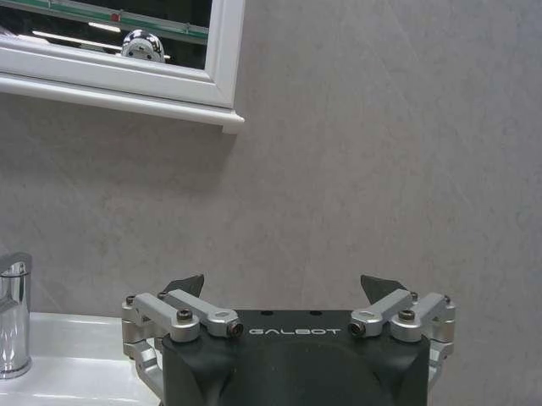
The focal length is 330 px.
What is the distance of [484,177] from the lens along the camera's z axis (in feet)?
2.240

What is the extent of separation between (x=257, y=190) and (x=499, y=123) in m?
0.525

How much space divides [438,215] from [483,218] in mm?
106

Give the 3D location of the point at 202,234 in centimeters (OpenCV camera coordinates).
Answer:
(-11.7, 5.6, 62.0)

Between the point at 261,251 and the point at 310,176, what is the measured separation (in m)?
0.174

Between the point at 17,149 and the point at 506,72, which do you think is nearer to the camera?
the point at 17,149

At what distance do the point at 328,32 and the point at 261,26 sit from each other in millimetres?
127

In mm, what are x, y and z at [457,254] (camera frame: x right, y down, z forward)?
(404, 104, 687)

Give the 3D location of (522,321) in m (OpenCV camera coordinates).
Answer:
(0.566, 0.258, 0.716)

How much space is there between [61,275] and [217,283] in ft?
0.911

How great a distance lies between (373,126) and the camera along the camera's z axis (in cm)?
64.6

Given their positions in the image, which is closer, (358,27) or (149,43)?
(149,43)

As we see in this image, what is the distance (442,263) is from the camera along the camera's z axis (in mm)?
685

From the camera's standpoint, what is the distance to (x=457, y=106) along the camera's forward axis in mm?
664

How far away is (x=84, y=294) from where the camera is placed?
59.7 centimetres

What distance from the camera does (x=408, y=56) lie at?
0.643 meters

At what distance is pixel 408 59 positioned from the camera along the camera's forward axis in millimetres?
644

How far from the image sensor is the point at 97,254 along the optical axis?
0.594 metres

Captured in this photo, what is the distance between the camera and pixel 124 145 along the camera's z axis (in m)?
0.582

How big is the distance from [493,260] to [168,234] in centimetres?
67.6
